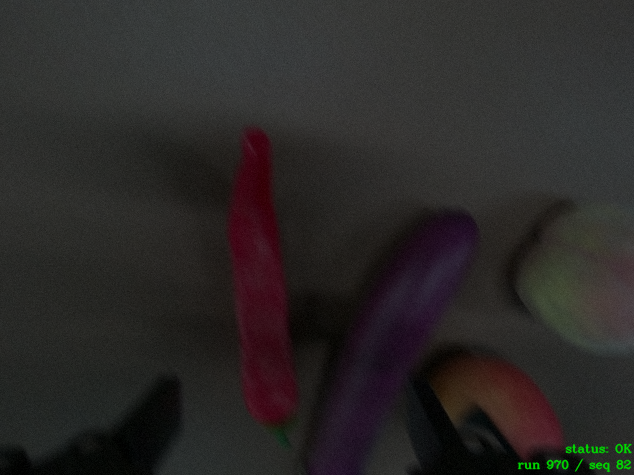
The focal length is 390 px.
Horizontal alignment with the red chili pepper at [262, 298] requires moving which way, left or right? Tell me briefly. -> Should be left.
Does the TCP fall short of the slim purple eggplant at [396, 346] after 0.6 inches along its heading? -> yep
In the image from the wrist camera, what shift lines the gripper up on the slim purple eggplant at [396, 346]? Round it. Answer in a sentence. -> Jog 2 inches to the right and 0 inches up.
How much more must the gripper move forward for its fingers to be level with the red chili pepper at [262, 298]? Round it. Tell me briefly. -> Roughly 1 inch ahead of the tips.
